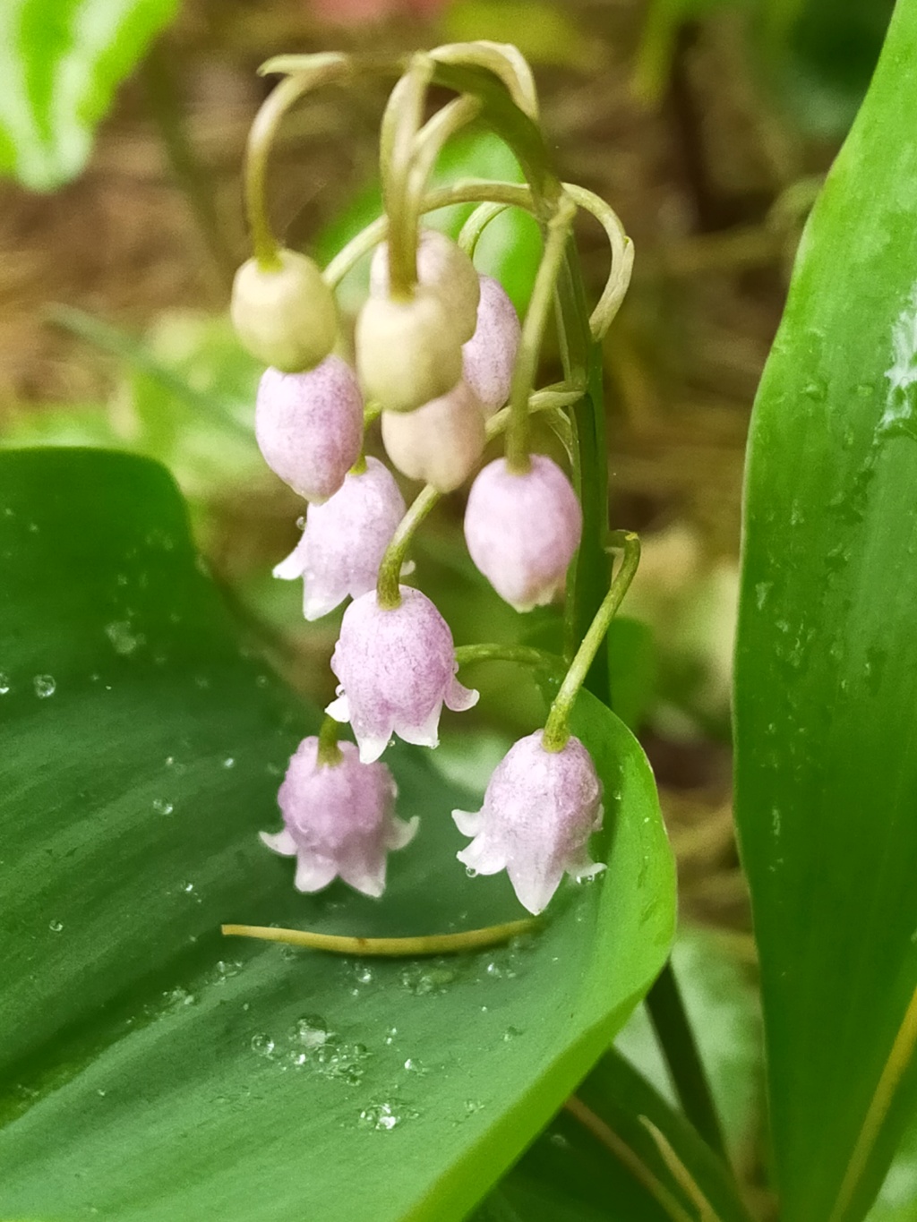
The drooping flower bell at <535, 820> is at a depth of 0.08 metres.
The z-distance from the camera to the white flower bud at <492, 347> is 0.08 metres.
The image puts the curved stalk at <387, 944> at a depth of 0.09 metres.
